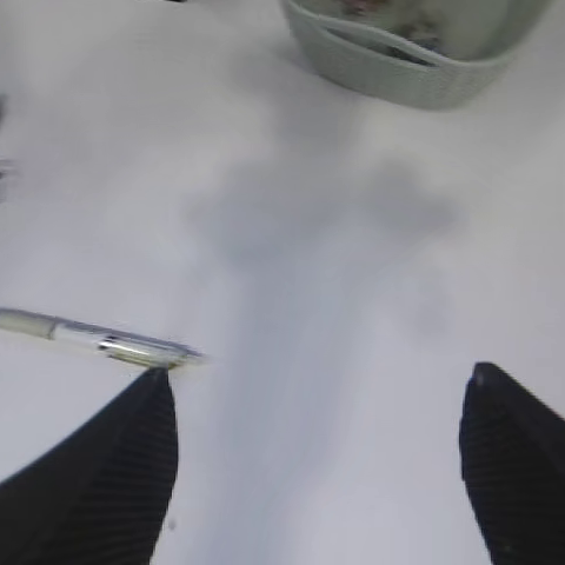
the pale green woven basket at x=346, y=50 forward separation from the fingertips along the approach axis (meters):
0.24
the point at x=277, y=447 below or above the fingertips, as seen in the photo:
below
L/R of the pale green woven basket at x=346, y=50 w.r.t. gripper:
right
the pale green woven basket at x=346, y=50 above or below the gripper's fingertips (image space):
above
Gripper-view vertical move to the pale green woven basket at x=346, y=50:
up
